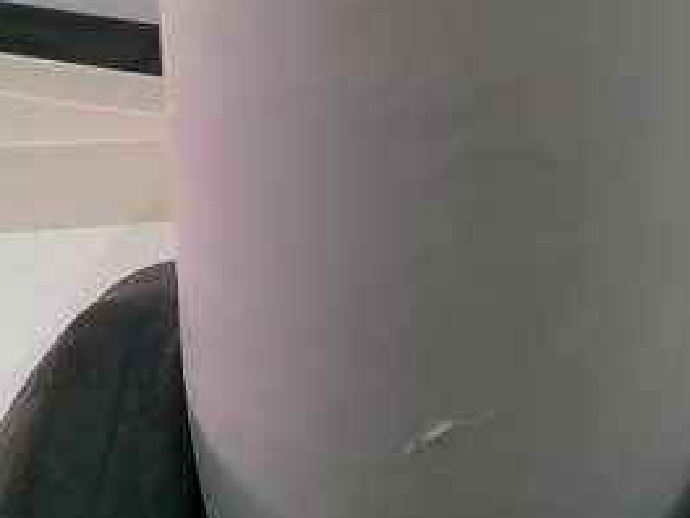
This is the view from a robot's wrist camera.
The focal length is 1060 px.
Compute the depth of point (257, 111) in camera coordinates. Give it in inches. -> Depth: 2 inches.
How far back from the lens is point (576, 111)? Give it in inches. -> Point (576, 111) sits about 2 inches away.
Give the depth of point (424, 90) relative to the camera. Give it in inches. -> 2 inches.
Point (192, 312) is how far from point (576, 111)? Give it in inches. -> I'd say 1 inch.
Find the distance between point (424, 90) and point (283, 448). Give it in inches. -> Roughly 1 inch in a straight line.
